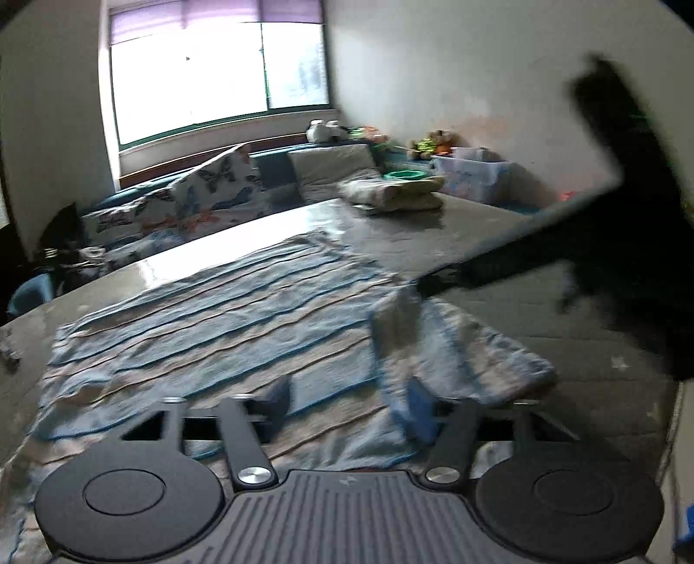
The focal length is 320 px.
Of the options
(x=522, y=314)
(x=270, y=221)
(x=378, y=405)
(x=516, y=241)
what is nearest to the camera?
(x=516, y=241)

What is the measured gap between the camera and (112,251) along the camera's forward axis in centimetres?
137.4

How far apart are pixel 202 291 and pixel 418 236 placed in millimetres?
314

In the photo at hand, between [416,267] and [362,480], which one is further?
[416,267]

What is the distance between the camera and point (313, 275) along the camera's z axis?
1.218 ft

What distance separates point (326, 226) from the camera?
539 mm

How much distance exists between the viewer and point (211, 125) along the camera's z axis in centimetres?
229.2

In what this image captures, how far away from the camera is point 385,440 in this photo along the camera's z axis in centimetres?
17.7

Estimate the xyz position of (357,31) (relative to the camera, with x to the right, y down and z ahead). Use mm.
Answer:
(58, -2415, 2074)

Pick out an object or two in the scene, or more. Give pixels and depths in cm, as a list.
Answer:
- garment (394, 323): 26.1 cm
- plastic box (473, 173): 162.8 cm

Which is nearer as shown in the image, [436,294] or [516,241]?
[516,241]

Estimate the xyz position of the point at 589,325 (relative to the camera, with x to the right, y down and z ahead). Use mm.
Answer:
(241, 20, 260)

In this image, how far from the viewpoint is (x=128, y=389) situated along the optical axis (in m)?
0.230

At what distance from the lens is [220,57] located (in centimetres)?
203.2

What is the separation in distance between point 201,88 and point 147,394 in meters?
2.921

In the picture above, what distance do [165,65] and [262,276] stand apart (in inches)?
111.86

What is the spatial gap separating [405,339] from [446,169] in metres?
1.812

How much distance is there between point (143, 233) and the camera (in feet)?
4.958
